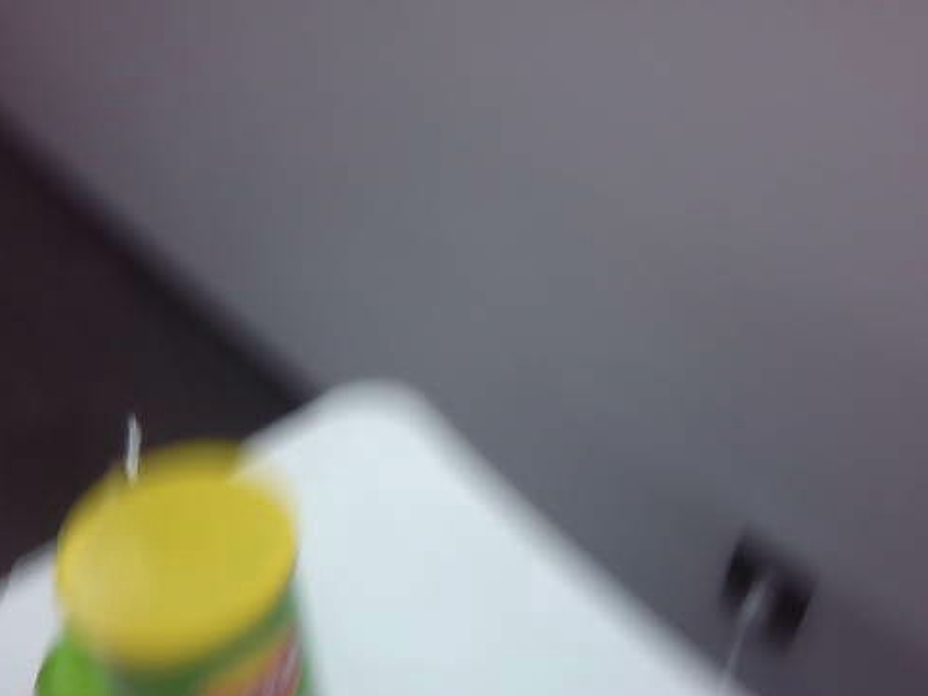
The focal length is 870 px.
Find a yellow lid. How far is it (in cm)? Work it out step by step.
Position in the image: (175, 555)
Opposite edges: (67, 614), (278, 497)
Apparent size = √((278 − 67)² + (614 − 497)²) = 241 px
Physical size ≈ 6.9 cm
Distance from the camera = focal length × physical size ÷ apparent size = 870 × 6.9 ÷ 241 = 24.9 cm
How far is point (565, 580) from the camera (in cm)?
51.5
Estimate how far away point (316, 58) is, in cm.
114.7
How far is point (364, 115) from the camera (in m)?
1.117
